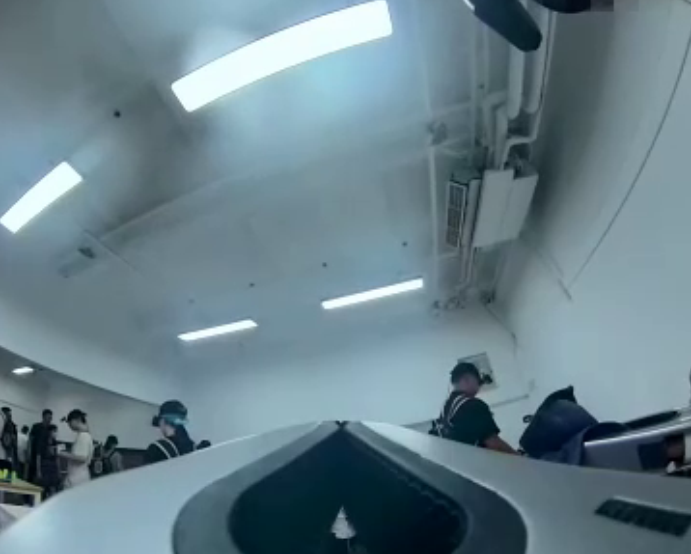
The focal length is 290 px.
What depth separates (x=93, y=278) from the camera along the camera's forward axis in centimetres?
324.0

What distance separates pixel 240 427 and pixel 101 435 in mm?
3477

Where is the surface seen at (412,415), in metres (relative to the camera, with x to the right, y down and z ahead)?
(0.934, 1.956, 3.799)

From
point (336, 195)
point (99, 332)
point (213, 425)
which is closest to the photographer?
point (336, 195)

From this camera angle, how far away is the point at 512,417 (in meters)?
3.457

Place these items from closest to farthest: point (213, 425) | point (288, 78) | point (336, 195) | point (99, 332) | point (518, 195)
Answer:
point (288, 78)
point (518, 195)
point (336, 195)
point (99, 332)
point (213, 425)

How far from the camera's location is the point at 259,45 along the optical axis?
1.157 meters

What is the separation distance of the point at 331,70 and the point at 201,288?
3140mm

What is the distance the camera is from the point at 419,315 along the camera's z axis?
4455 mm

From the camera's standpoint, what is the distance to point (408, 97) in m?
2.134

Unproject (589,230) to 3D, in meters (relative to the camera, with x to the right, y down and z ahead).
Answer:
(1.961, -0.372, 1.919)

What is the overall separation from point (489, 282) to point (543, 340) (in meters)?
1.330

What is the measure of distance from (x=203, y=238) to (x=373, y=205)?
190.9 cm

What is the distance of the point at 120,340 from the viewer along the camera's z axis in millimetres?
3806

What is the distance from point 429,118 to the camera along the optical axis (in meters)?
1.769

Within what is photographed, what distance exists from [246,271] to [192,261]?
0.680m

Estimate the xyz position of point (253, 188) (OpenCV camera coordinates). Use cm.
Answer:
(-86.6, -84.1, 261.6)

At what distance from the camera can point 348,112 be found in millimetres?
2206

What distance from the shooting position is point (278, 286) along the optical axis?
394.8cm

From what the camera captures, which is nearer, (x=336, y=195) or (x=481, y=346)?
(x=336, y=195)

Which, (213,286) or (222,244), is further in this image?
(213,286)

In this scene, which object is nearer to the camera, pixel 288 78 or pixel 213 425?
pixel 288 78

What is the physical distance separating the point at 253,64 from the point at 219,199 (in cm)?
164.7
